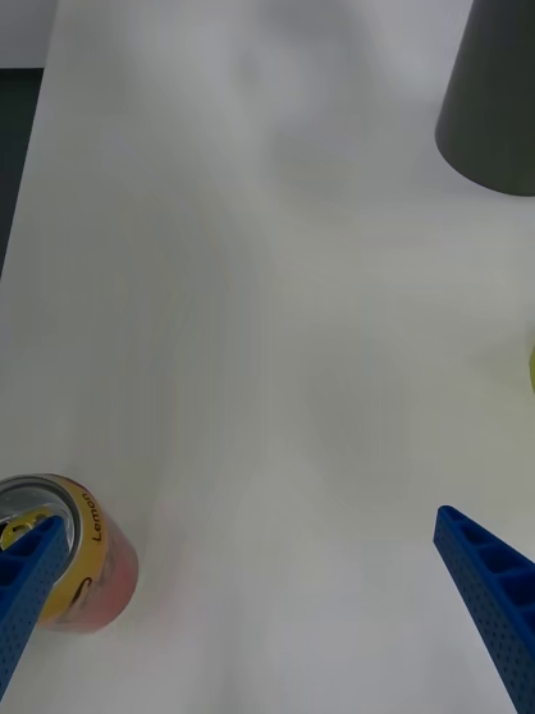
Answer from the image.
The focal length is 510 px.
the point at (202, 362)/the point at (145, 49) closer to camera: The point at (202, 362)
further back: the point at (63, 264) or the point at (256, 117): The point at (256, 117)
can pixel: (95, 568)
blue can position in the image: Not in the image
